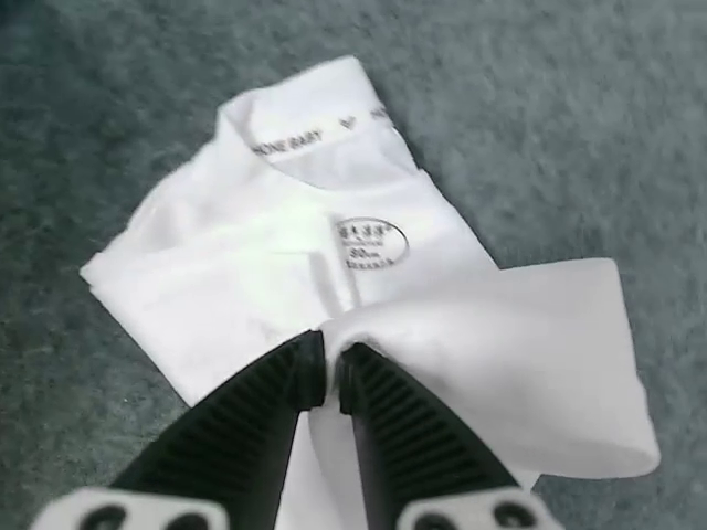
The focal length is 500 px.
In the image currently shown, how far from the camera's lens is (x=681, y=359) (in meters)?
0.238

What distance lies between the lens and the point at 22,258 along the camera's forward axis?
0.622ft

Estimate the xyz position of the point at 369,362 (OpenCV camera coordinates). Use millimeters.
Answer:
(1, 24, 123)

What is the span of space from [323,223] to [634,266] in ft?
0.498

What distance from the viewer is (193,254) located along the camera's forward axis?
16.6 cm

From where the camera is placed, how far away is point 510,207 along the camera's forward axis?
0.217 m

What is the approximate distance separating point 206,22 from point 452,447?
0.582 feet

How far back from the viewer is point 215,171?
0.173m

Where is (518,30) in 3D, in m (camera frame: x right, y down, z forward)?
(0.064, -0.098, 0.209)

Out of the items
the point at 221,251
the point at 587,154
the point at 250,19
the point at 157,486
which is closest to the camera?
the point at 157,486

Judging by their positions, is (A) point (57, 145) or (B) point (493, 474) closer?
(B) point (493, 474)

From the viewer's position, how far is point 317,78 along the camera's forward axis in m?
0.180

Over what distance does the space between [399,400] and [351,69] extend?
126 mm

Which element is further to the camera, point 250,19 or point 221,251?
point 250,19

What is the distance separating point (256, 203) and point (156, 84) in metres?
0.068

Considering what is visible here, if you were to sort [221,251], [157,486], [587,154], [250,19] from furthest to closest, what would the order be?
[587,154]
[250,19]
[221,251]
[157,486]

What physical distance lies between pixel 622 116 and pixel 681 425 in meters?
0.151

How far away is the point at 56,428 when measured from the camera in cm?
19.8

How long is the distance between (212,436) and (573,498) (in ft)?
0.687

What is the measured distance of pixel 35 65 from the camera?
0.599 ft

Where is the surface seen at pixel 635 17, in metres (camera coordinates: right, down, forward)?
(0.118, -0.108, 0.217)

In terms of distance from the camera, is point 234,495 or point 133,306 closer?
point 234,495

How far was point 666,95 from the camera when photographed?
22.3 cm
